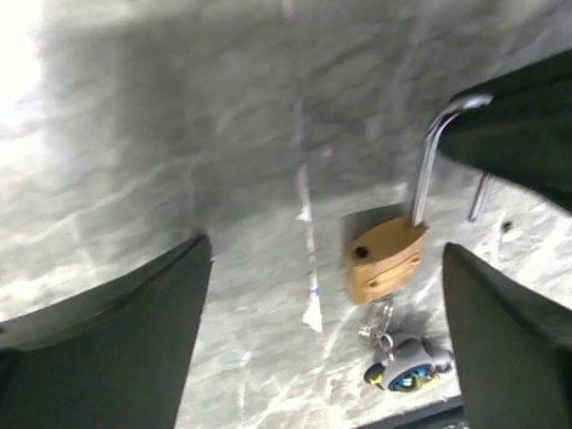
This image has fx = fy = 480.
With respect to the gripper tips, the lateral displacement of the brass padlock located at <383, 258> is 19 millimetres right.
